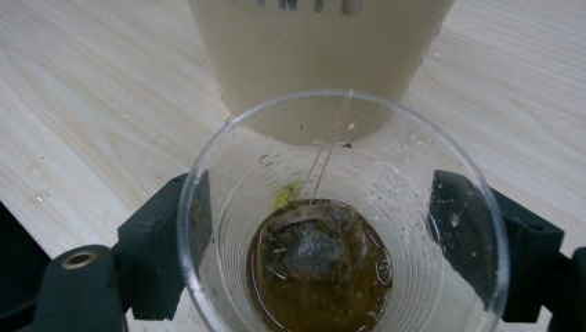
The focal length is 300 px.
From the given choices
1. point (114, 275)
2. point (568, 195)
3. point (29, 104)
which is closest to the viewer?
point (114, 275)

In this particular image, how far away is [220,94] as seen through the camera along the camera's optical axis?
0.21 metres

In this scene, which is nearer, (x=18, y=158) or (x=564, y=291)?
(x=564, y=291)

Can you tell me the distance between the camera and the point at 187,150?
186 mm

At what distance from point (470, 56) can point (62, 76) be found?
31.2 cm

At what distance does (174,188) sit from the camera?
0.08 metres

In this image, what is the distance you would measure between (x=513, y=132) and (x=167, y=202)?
218mm

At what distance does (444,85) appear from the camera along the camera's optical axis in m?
0.22

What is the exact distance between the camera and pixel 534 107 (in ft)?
0.69

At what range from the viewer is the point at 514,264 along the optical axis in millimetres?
65

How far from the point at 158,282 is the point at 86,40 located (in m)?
0.26

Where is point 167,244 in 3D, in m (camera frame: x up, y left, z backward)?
(-0.018, 0.029, -0.069)

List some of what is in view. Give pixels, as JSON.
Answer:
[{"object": "wet tea bag", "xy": [311, 249]}, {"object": "clear plastic cup", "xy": [346, 208]}]

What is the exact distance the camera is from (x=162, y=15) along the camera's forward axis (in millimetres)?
259

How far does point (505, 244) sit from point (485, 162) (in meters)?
0.14

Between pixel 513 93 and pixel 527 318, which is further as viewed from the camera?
pixel 513 93

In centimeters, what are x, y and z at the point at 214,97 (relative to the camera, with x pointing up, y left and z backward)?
(4.7, 5.4, -20.9)

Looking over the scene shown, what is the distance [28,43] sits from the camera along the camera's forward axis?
0.24 meters
